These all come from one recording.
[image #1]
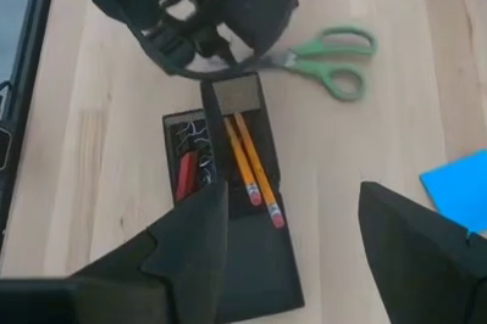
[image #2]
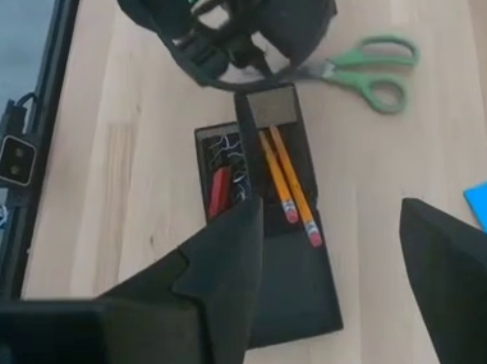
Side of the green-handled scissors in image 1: right.
